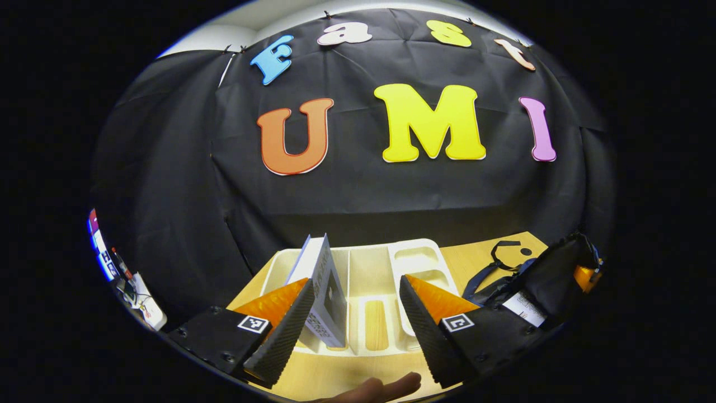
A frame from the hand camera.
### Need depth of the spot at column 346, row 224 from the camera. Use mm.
I'd estimate 588 millimetres.

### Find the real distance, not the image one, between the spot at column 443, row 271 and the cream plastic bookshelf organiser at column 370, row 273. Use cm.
Somewhere around 16.9 centimetres.

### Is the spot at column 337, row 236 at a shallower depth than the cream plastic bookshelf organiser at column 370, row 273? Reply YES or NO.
NO

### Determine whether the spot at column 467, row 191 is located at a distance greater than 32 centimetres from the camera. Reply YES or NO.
YES

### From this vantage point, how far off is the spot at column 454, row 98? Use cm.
That's 40.4 centimetres.

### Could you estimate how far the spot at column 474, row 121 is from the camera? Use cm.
Estimated at 41.4 centimetres.

